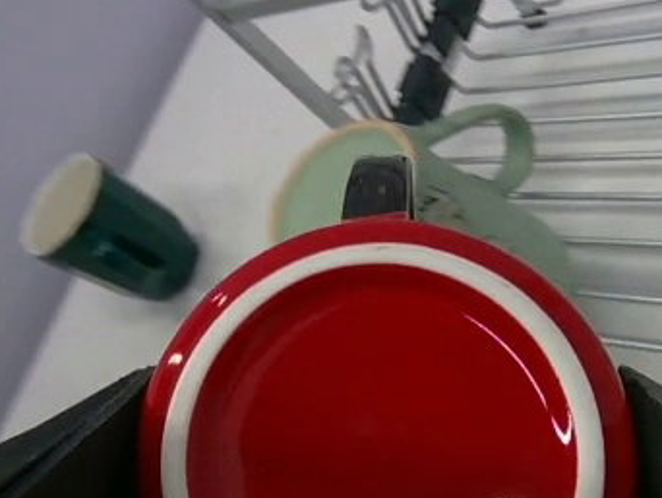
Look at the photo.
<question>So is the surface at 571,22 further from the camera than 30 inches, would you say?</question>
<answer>No</answer>
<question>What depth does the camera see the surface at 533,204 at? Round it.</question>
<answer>The surface at 533,204 appears at a camera distance of 0.43 meters.</answer>
